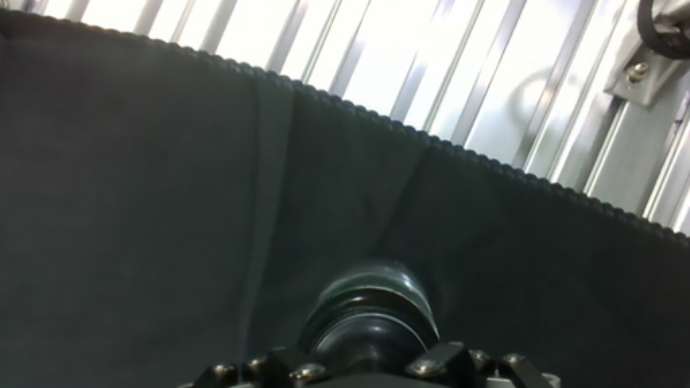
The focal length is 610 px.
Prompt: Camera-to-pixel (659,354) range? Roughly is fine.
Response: 36 cm

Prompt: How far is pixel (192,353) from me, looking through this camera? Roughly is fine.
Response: 37 cm

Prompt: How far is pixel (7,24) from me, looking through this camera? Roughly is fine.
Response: 37 cm

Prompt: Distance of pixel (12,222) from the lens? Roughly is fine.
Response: 37 cm

